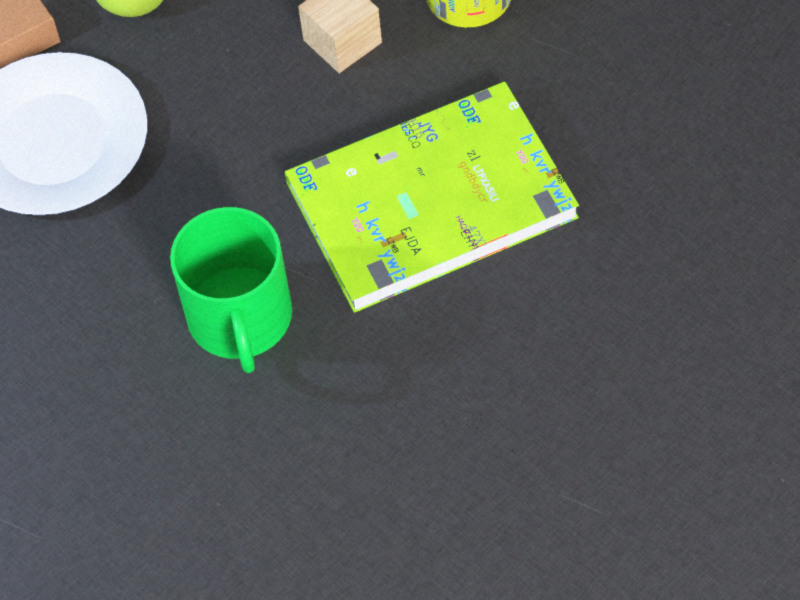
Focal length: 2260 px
> What's the depth of point 252,297 in this frame?
1: 3.51 m 2: 0.89 m 3: 1.77 m
3
> From where this photo was taken, how far away is the plate at pixel 65,132?
1: 1.35 m 2: 1.96 m 3: 2.85 m 4: 4.14 m
2
> The book at pixel 431,196 — depth?
1: 3.31 m 2: 5.82 m 3: 10.22 m 4: 1.89 m
4
> How distant is the mug at pixel 230,270 from the plate at pixel 65,132?
1: 0.21 m 2: 0.11 m
1
> Please report the distance between the lens and the cube at pixel 340,29.
1: 1.94 m 2: 0.95 m
1
> What distance separates point 490,378 from the camera?
1: 0.92 m 2: 1.82 m 3: 0.46 m 4: 0.23 m
2
